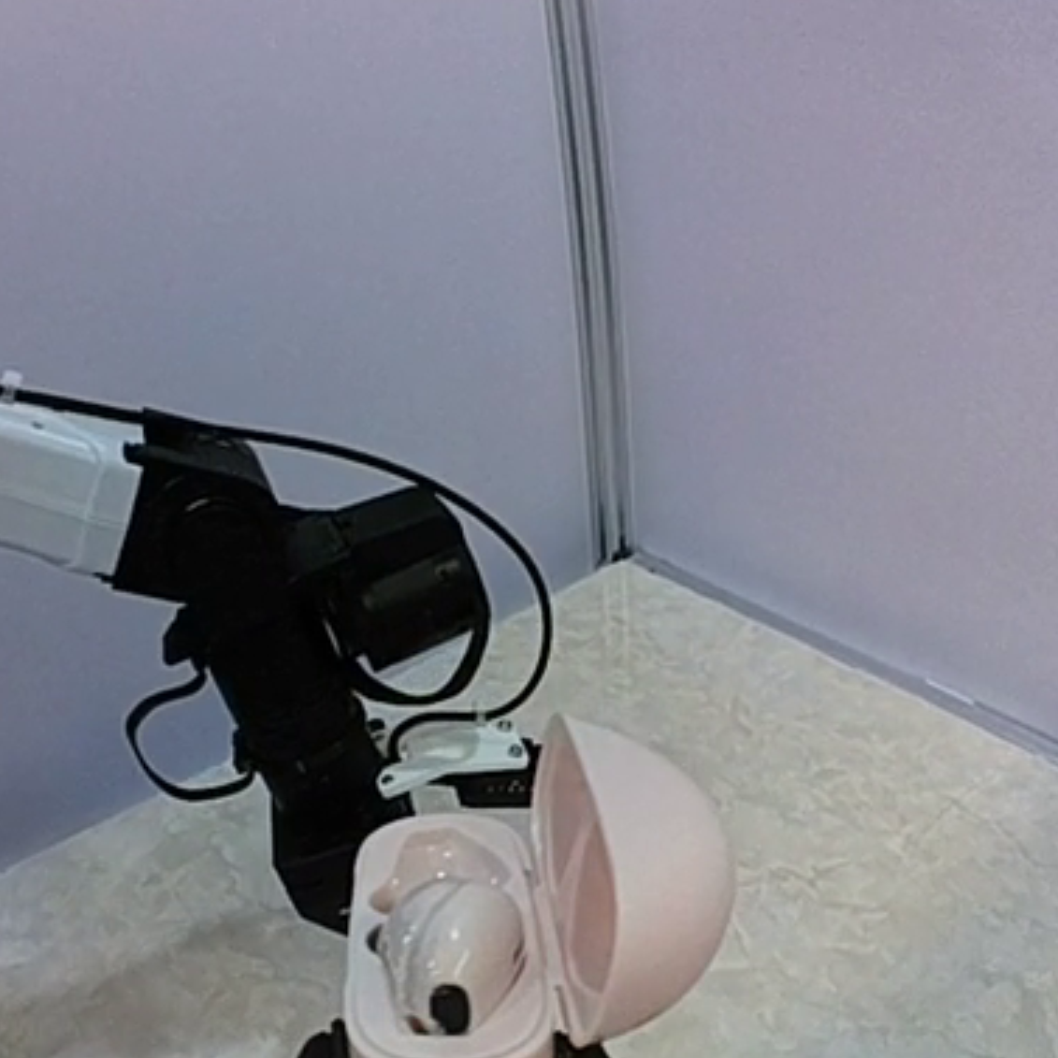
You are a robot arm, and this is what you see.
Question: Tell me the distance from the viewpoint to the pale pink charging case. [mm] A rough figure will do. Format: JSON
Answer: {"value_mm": 80}

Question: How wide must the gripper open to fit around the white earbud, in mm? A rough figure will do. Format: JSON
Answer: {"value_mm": 13}

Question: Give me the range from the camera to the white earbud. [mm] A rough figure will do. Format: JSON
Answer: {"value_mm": 83}

